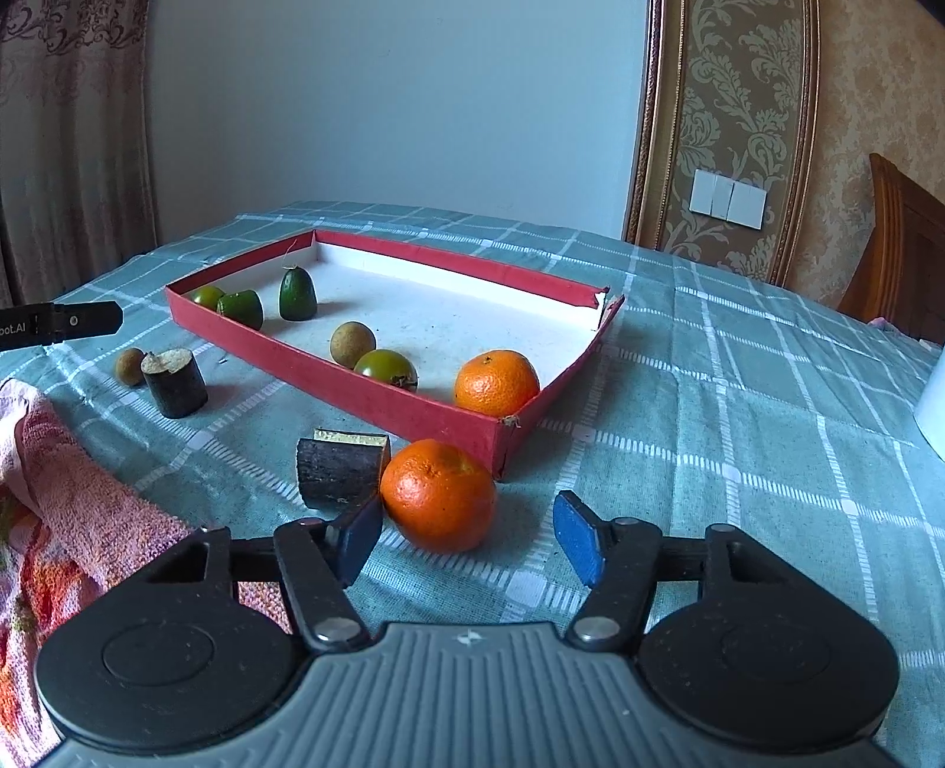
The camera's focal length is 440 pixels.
Operator: Given that the loose orange at (x=438, y=495) won't move, must the small longan go left or right to reach it?
Robot: Right.
Operator: Which side is the green-brown round fruit at (x=387, y=368) on compared to the small longan in the image, right or left?
Robot: Right.
Operator: Can you tell me if the loose orange at (x=438, y=495) is too wide for a gripper that opens to 0.07 m?
Robot: No.
Operator: depth check: moving the small longan to the loose orange at (x=438, y=495), does it go closer to the camera or farther from it?
Robot: Closer.
Operator: What depth direction, closer to the camera or farther from it, takes the loose orange at (x=438, y=495) to the shallow red tray at (x=331, y=368)?
Robot: Farther.
